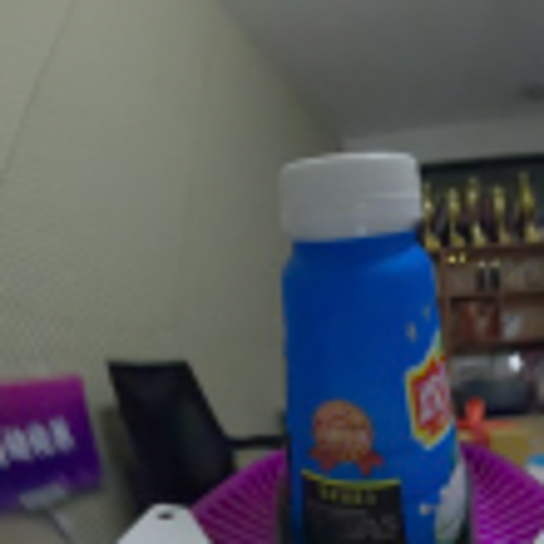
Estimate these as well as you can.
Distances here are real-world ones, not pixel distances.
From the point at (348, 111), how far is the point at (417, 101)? I get 606 mm.
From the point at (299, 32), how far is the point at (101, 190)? I get 1823 mm.
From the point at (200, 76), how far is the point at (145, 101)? I get 490 mm.
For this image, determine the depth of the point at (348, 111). Estimated at 3541 mm.
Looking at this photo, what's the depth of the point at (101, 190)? The camera is 1637 mm from the point at (101, 190).
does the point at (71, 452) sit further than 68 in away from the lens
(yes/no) No.
